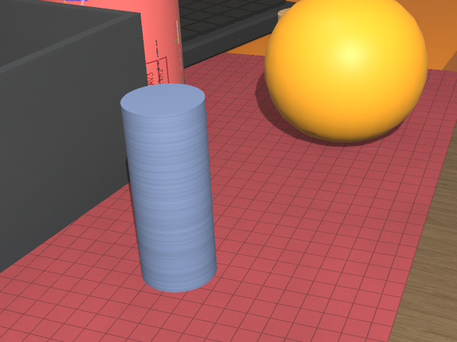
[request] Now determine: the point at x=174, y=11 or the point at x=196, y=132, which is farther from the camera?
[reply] the point at x=174, y=11
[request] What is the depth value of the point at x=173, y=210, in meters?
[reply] 0.257 metres
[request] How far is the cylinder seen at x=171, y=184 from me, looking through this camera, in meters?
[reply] 0.252 metres
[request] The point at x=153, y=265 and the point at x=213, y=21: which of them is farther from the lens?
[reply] the point at x=213, y=21
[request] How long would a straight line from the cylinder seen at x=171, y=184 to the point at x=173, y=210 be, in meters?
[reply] 0.010 metres
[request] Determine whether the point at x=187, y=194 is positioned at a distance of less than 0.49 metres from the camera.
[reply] yes
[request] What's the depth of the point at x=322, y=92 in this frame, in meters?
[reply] 0.338 metres
